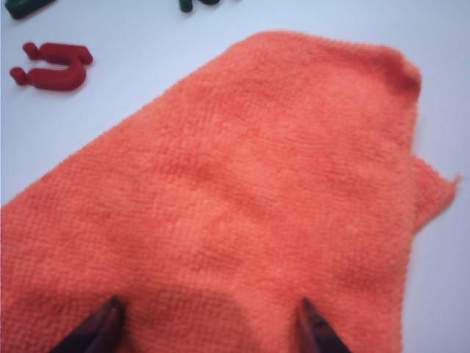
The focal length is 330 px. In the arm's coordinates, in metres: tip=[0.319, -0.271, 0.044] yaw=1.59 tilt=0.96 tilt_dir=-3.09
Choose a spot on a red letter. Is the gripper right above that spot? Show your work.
Red letter: at (59, 79)
Spot straight below the gripper: (208, 311)
Error right in the image ≈ -0.068 m
Error up in the image ≈ 0.089 m
Image right, in the arm's axes = (cos(yaw), sin(yaw)) = (cos(1.59), sin(1.59)) = (-0.019, 1.000)
Image up, in the arm's axes = (-sin(yaw), cos(yaw)) = (-1.000, -0.019)
Move = error right * image right + error up * image up = -0.068 * (-0.019, 1.000) + 0.089 * (-1.000, -0.019) = (-0.088, -0.070) m
Target = tip + move = (0.319, -0.271) + (-0.088, -0.070) = (0.231, -0.341) m
Distance to move = sqrt((-0.088)^2 + (-0.070)^2) = 0.112 m
Lined up (within 0.02 m)? 0.112 >= 0.02, so no
